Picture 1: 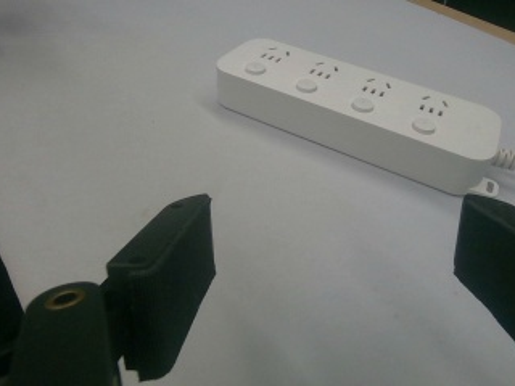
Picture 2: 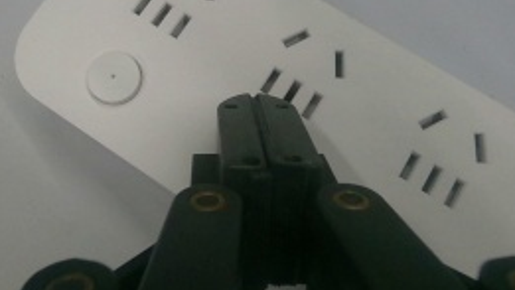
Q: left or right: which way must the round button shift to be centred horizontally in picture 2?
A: Right
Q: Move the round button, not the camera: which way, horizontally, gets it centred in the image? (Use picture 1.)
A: Left
